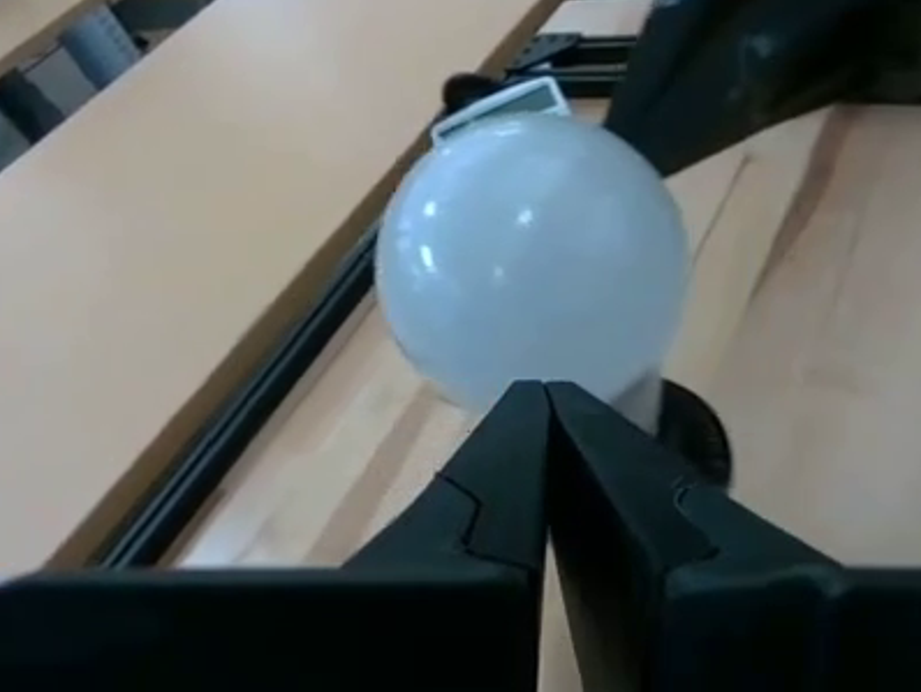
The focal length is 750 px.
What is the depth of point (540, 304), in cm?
12.8
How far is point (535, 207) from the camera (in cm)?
12.9
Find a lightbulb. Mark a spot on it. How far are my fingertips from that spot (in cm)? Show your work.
Where the fingertips would meet: pixel (546, 412), depth ≈ 11.0 cm
Lightbulb: pixel (533, 232), depth ≈ 12.8 cm
Ahead = object depth - fingertip depth = 12.8 - 11.0 = 1.8 cm
Right of the fingertips ≈ 0.0 cm
Down from the fingertips ≈ -2.7 cm
Distance = sqrt(ahead^2 + right^2 + down^2) = sqrt(1.8^2 + 0.0^2 + (-2.7)^2) = 3.2 cm
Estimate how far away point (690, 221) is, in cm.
54.3
